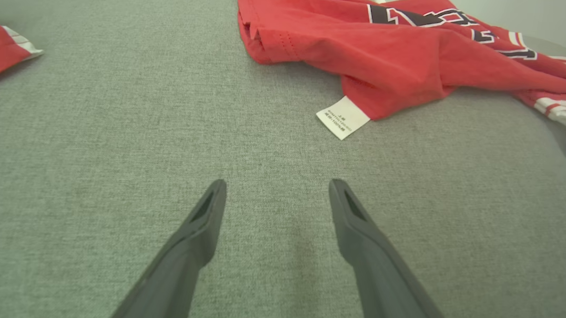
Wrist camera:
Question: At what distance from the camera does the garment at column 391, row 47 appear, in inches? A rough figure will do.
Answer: 8 in

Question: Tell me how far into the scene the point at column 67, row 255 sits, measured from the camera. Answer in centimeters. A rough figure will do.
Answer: 11 cm

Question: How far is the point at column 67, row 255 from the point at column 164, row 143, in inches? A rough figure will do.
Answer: 3 in

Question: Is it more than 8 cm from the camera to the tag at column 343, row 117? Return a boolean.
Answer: true

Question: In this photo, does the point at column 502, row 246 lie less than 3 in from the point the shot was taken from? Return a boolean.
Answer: false

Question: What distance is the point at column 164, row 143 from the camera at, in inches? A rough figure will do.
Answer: 6 in

